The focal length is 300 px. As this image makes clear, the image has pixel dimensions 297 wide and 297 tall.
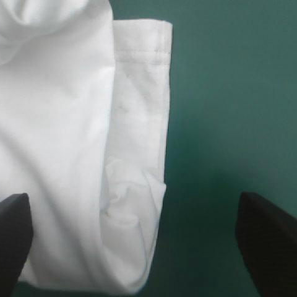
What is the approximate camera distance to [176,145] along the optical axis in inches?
6.64

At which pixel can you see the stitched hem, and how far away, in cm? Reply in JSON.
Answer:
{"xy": [141, 50], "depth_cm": 16.7}

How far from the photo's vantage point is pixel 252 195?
0.117 m

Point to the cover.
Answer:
[67,136]

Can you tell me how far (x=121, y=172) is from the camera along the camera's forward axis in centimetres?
16.2

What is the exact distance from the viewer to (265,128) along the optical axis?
6.45 inches

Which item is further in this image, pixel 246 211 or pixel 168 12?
pixel 168 12

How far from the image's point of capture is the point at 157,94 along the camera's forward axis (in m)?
0.166

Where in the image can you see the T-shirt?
(25, 111)

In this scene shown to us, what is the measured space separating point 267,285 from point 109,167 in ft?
0.293

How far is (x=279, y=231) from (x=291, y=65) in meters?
0.102

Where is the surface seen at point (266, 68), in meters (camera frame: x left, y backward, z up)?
(-0.062, -0.164, 0.042)

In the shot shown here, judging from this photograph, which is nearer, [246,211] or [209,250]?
[246,211]

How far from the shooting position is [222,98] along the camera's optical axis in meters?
0.166

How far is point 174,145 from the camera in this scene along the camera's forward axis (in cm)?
16.9

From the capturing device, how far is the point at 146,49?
16.6 centimetres

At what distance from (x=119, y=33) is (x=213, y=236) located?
0.121m

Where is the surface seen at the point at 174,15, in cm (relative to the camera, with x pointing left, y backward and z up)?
(-1.5, -16.8, 7.4)

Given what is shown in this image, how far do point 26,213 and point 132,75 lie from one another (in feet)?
0.301
